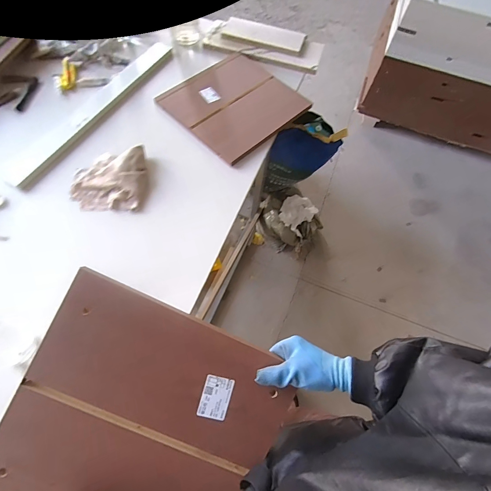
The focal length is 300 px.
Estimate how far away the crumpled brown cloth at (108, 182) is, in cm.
77.1
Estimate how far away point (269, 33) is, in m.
1.048
